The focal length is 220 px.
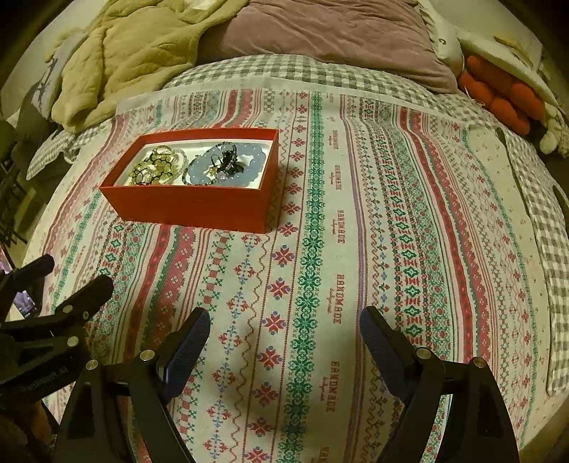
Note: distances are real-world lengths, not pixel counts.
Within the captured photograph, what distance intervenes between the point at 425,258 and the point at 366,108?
0.933ft

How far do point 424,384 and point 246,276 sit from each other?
15.5 cm

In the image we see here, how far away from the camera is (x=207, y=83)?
0.316 meters

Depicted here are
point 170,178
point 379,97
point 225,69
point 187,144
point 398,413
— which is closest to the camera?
point 398,413

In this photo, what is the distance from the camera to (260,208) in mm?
173

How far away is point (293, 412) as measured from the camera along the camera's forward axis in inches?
5.04

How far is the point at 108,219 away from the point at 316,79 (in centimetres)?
42.3

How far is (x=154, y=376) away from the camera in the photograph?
0.197 ft

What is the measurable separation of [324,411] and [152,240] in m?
0.220

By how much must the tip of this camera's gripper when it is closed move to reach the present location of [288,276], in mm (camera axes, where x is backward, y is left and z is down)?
(-53, -2, -15)

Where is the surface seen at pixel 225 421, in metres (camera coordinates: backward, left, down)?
(-0.121, 0.044, 0.126)

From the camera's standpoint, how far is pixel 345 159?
0.251 metres

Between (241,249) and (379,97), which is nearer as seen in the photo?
(241,249)

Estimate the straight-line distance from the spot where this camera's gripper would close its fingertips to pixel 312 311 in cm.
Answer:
4.5

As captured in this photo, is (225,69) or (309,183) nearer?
(309,183)

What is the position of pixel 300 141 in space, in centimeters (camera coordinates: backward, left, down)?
(-26.9, -2.1, -14.7)

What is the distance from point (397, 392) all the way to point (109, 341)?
0.227 meters

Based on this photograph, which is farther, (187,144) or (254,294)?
(187,144)

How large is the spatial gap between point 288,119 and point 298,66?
19.3 centimetres

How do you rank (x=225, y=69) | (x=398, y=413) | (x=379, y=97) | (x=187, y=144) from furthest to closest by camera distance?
(x=225, y=69)
(x=379, y=97)
(x=187, y=144)
(x=398, y=413)

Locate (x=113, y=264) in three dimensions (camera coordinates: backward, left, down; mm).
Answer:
(-183, 185, 15)

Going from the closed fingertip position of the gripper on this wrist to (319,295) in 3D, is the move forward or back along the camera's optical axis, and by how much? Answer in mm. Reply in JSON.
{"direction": "forward", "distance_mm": 44}

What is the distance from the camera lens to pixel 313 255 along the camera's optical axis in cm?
18.9

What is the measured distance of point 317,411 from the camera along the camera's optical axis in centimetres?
12.8

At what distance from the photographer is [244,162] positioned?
19.9cm

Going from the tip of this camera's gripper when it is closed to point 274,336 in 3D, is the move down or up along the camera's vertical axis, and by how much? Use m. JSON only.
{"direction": "down", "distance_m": 0.029}

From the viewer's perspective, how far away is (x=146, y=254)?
7.45 inches
